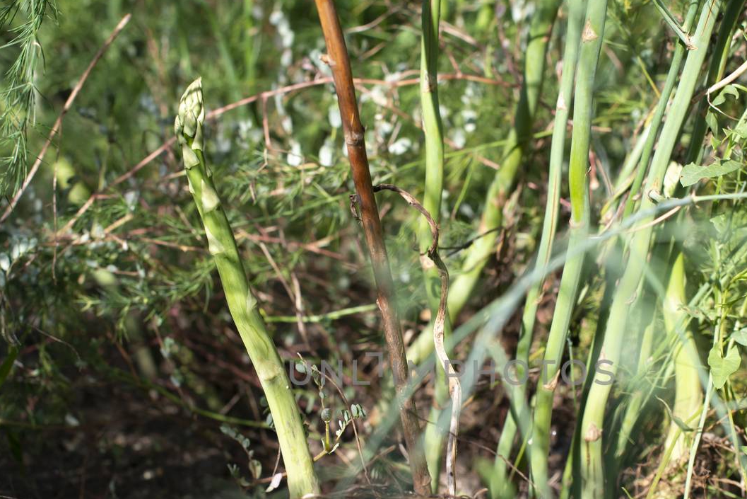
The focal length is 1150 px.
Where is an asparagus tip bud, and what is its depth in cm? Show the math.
Location: (191, 115)
Edges: (189, 146), (195, 81)
Span in pixels = √((195 - 189)² + (146 - 81)²) = 65 px
True span ≈ 2.4 cm
Distance = focal length · true span / span in pixels = 1150 · 2.4 / 65 = 42.5 cm
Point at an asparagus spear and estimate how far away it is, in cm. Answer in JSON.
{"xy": [270, 386], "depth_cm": 45.5}
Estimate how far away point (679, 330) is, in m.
0.511
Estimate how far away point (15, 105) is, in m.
0.537
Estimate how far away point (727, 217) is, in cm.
51.9
